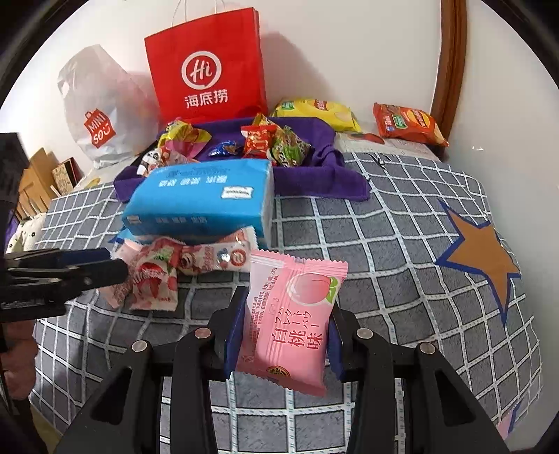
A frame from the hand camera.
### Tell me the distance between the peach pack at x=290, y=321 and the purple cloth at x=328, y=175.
19.1 centimetres

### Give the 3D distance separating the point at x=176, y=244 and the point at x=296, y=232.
12.1 centimetres

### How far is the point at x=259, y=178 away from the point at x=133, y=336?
19.0 centimetres

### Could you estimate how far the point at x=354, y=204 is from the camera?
25.1 centimetres

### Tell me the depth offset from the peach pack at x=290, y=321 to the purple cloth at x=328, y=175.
14.8 centimetres

